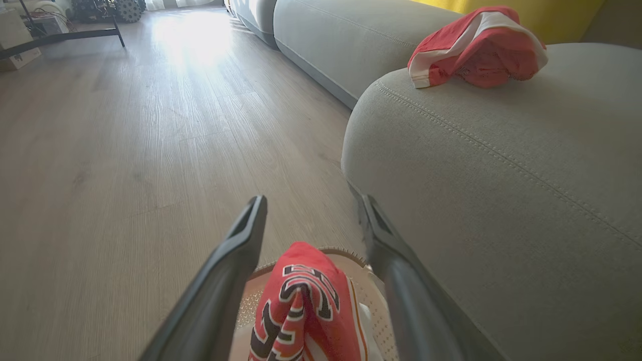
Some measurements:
**How far does the camera sit from the point at x=278, y=112? A rough figure will do.**
1037 millimetres

**I'd like the distance from the camera to the point at x=186, y=189. A rough figure will do.**
688 millimetres

**From this vantage point, how far off is the point at x=245, y=194? A rough figure will do.**
678 millimetres

**What depth does the camera see the point at x=379, y=50 at? A rough figure will do.**
749 millimetres

**Out of the point at x=230, y=93 and the point at x=432, y=62, which one is the farther away?**
the point at x=230, y=93

**What's the camera's distance to the point at x=244, y=124? A rough figure will do.**
956 millimetres

